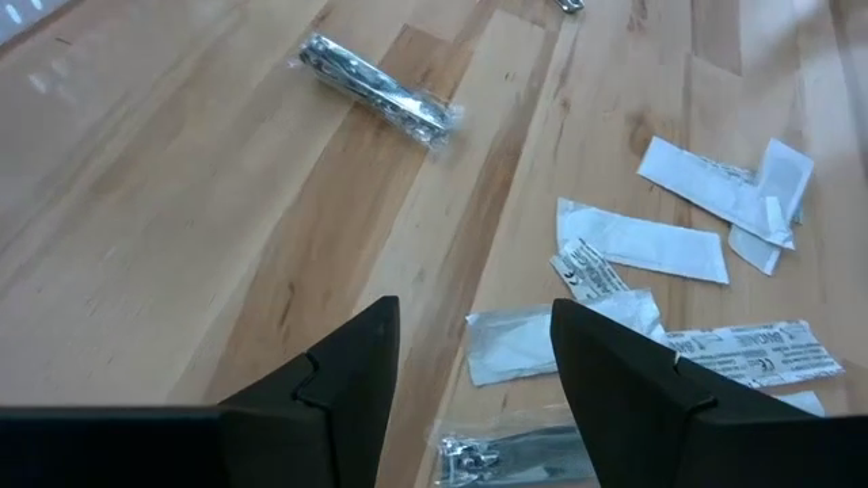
Looking down the gripper's axis, the fingertips are behind the white paper sachet near 646,244 by 10.9 centimetres.
